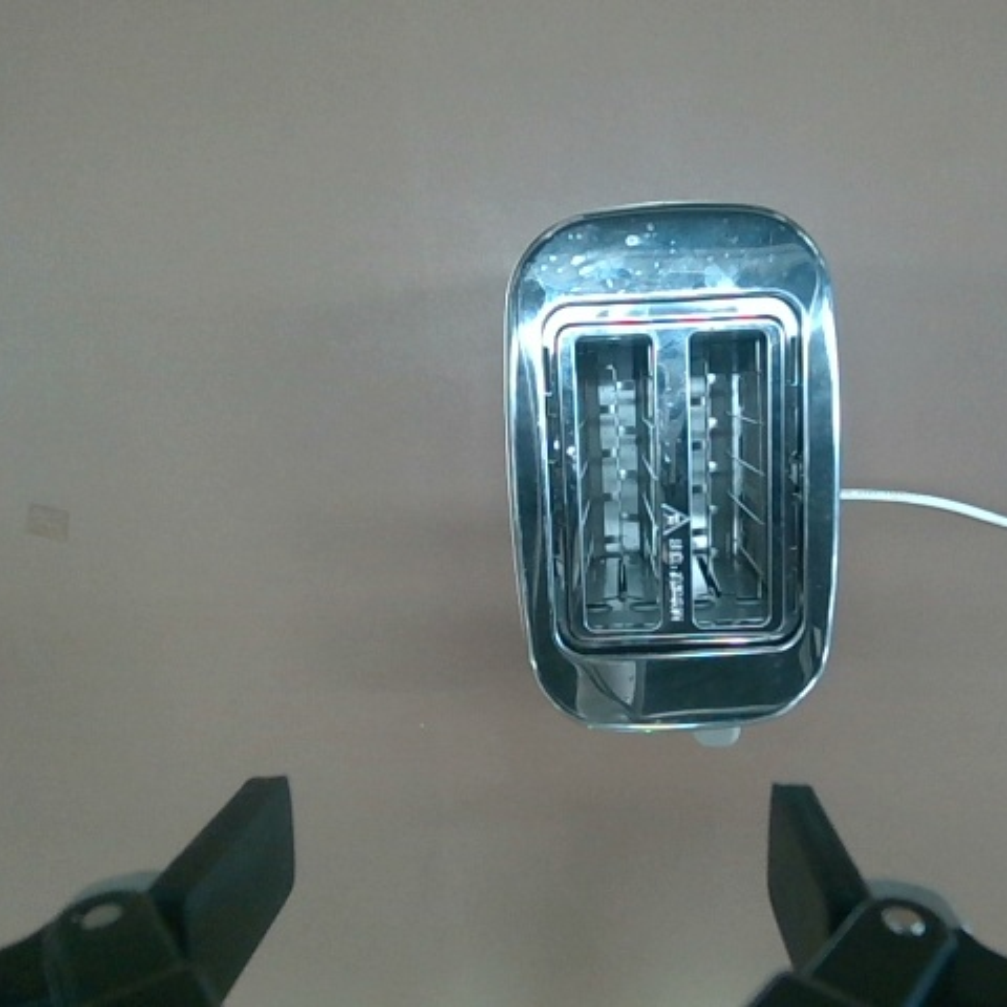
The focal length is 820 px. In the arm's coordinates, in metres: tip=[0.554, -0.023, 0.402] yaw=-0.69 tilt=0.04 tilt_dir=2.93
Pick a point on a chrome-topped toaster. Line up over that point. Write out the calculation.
Chrome-topped toaster: at (668, 462)
Where the gripper would land: (580, 569)
Gap right in the picture: about 0.042 m
Gap up in the picture: about 0.051 m
Picture right, in the arm's axes = (cos(yaw), sin(yaw)) = (cos(-0.69), sin(-0.69)) = (0.771, -0.637)
Picture up, in the arm's axes = (-sin(yaw), cos(yaw)) = (0.637, 0.771)
Move = gap right * picture right + gap up * picture up = 0.042 * (0.771, -0.637) + 0.051 * (0.637, 0.771) = (0.065, 0.013) m
Goal = tip + move = (0.554, -0.023) + (0.065, 0.013) = (0.619, -0.010) m
Length of the move = sqrt(0.065^2 + 0.013^2) = 0.066 m
Already lined up (within 0.02 m)? 0.066 >= 0.02, so no
